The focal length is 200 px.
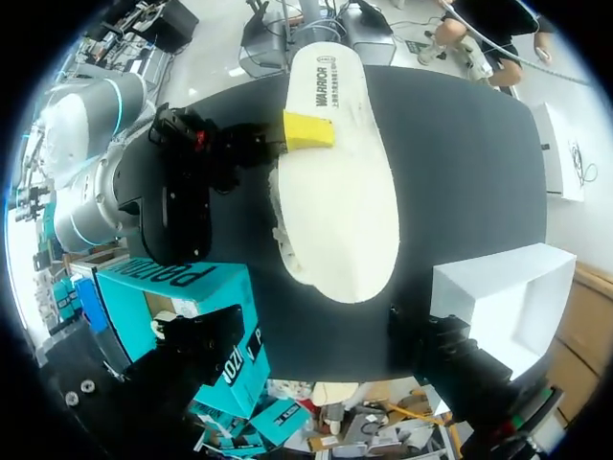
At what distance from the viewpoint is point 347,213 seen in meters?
0.132

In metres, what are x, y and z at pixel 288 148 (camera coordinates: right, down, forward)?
(-0.016, -0.059, 0.127)

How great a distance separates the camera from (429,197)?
0.299 metres

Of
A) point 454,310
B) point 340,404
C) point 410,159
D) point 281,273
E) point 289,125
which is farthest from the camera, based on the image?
point 340,404

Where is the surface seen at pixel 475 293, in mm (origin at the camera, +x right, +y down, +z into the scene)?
(209, 75, 190)

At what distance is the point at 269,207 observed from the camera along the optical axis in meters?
0.338

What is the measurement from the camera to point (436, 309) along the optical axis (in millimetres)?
301

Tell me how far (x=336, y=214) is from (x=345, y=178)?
2.5 centimetres

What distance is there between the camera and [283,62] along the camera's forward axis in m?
0.754

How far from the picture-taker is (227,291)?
27.8 cm

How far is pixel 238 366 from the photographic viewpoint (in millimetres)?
269

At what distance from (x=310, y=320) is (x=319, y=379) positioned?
0.592 feet

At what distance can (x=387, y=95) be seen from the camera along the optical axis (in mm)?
276

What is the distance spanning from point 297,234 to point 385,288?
26.4cm

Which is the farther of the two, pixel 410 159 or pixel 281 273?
pixel 281 273

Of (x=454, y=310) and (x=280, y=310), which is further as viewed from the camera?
(x=280, y=310)

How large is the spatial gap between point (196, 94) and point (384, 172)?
1.511 meters

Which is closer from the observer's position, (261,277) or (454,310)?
(454,310)

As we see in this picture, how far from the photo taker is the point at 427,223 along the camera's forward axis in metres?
0.307

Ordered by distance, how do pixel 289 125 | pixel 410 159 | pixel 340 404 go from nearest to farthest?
1. pixel 289 125
2. pixel 410 159
3. pixel 340 404

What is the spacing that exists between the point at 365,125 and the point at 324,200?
0.224 feet

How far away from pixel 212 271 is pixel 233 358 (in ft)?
0.505

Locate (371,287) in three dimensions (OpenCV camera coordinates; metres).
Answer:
(0.039, 0.035, 0.130)
